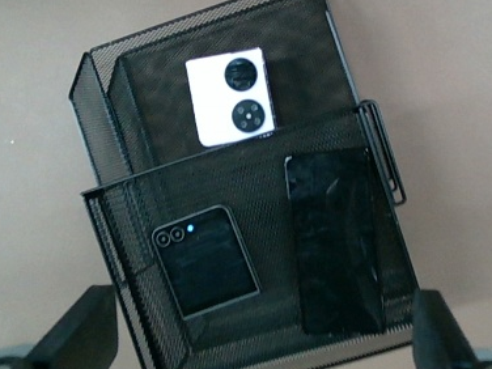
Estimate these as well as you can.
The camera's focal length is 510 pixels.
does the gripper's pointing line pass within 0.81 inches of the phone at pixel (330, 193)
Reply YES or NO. NO
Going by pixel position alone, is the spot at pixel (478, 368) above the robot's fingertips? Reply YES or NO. NO.
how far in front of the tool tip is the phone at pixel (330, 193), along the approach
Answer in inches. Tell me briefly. Looks like 10.0 inches.
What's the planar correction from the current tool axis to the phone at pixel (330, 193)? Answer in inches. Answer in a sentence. Move the gripper 1.4 inches to the right and 1.3 inches down.
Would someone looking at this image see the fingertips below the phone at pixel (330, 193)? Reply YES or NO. YES.
